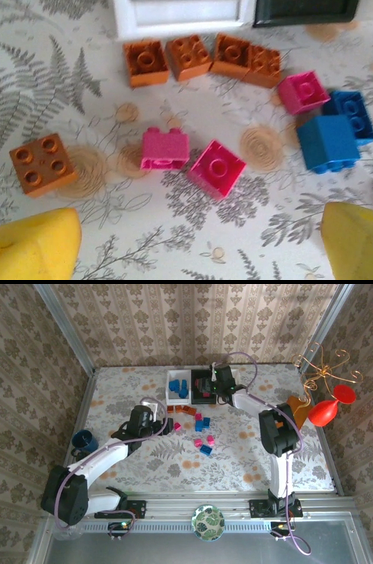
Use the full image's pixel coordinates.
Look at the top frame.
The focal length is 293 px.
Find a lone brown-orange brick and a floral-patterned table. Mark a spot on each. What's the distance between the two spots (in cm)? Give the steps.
Lone brown-orange brick: pixel (41, 163), depth ≈ 18.9 cm
Floral-patterned table: pixel (27, 83), depth ≈ 22.8 cm
Difference in the image plane ≈ 6.4 cm
Depth difference = 22.8 − 18.9 = 3.9 cm
Straight-line distance = √(difference in the image plane² + depth difference²) = √(6.4² + 3.9²) = 7.5 cm
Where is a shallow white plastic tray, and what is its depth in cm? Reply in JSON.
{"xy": [177, 11], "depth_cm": 23.9}
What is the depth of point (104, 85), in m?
0.241
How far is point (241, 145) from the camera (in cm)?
24.8
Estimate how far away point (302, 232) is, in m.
0.229
